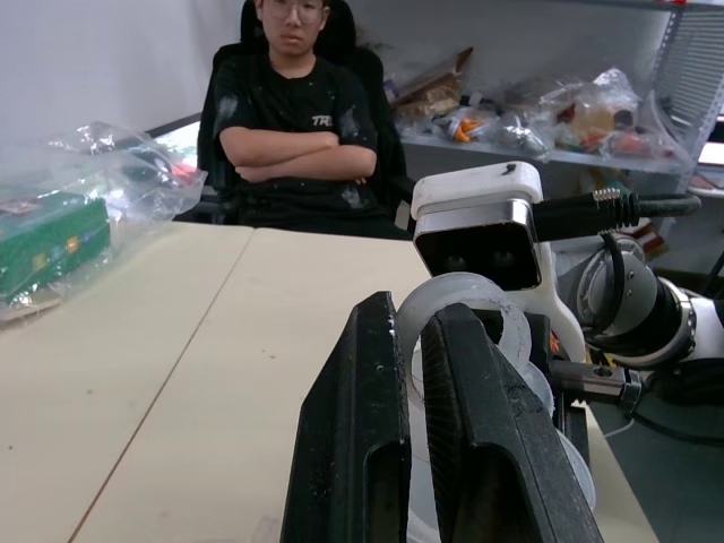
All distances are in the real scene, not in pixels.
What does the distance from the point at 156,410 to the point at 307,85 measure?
0.941 meters

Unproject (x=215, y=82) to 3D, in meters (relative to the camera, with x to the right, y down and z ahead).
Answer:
(-0.367, -0.479, 1.102)

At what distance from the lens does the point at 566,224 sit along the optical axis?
169 millimetres

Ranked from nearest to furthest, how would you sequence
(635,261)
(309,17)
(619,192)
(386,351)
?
(386,351) < (619,192) < (635,261) < (309,17)

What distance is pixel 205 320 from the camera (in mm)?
471

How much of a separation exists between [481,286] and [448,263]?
0.249ft

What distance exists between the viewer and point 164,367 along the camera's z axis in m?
0.404

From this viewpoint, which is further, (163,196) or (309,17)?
(309,17)

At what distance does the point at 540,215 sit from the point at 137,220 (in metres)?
0.534

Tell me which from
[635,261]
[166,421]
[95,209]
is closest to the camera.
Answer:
[635,261]

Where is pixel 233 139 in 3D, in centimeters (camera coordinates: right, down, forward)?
(-30.5, -31.7, 105.0)

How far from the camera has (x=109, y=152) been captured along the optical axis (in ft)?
1.730

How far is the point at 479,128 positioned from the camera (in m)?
1.424

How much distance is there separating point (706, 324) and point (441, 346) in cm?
31.9

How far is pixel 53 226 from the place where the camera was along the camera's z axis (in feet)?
1.497

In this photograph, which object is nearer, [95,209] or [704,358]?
[704,358]

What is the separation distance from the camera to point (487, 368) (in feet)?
0.230

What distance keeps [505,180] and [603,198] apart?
38mm

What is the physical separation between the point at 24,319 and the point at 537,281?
493mm

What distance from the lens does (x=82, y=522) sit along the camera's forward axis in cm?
27.6

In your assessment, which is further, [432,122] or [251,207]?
[432,122]

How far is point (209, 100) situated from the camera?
44.54 inches

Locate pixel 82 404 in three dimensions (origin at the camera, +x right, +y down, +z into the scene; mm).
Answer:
(-228, 106, 357)
